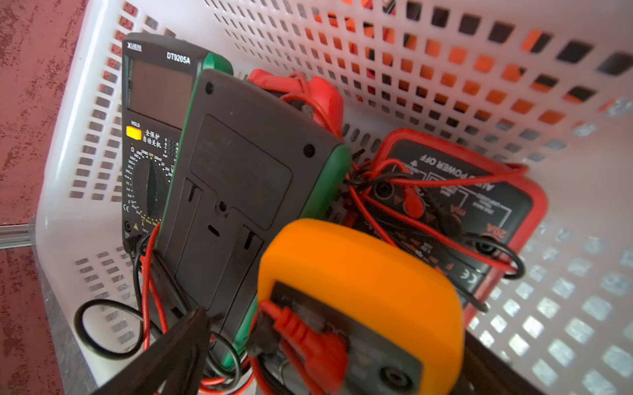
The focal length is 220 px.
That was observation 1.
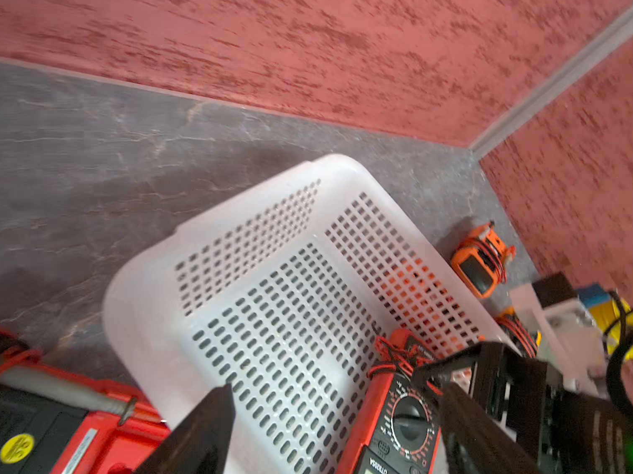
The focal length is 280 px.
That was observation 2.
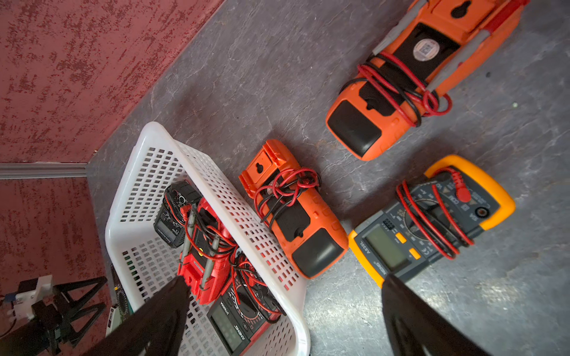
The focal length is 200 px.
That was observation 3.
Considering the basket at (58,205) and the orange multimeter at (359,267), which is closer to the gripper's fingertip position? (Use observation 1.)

orange multimeter

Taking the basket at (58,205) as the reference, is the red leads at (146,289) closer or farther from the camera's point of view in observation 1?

closer

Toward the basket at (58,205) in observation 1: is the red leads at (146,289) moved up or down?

up

